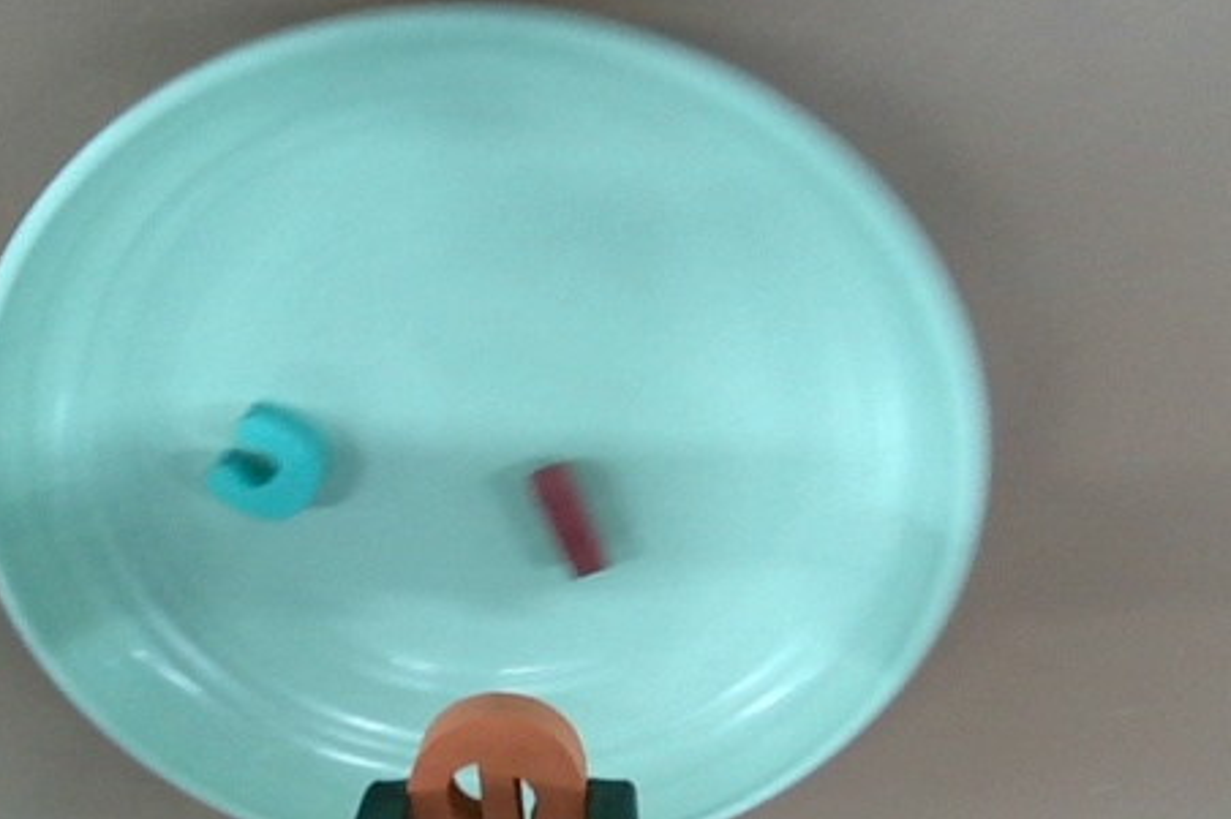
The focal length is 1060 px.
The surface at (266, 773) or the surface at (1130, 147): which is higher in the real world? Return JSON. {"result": "surface at (266, 773)"}
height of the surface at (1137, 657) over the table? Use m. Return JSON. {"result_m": 0.000}
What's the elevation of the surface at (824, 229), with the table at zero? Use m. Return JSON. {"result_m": 0.016}
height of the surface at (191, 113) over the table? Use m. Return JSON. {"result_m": 0.022}
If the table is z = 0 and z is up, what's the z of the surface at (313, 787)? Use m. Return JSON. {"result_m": 0.019}
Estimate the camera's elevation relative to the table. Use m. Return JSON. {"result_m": 0.200}
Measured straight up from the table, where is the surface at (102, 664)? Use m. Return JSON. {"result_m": 0.021}
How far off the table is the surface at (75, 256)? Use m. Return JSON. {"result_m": 0.018}
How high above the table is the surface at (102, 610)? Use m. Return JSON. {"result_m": 0.017}
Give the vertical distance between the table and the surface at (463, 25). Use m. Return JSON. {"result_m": 0.024}
